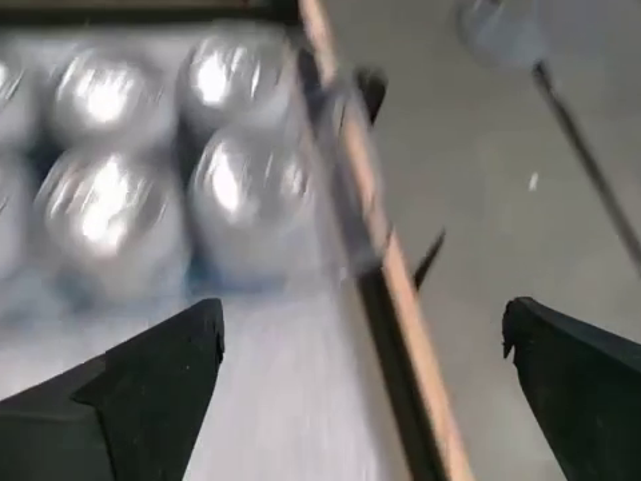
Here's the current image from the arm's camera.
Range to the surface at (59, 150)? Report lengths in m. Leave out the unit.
0.22
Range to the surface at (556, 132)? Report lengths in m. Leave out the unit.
1.75
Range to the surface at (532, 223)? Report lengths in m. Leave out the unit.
1.53
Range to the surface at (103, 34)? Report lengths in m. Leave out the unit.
0.39
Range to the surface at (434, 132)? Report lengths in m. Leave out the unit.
1.62
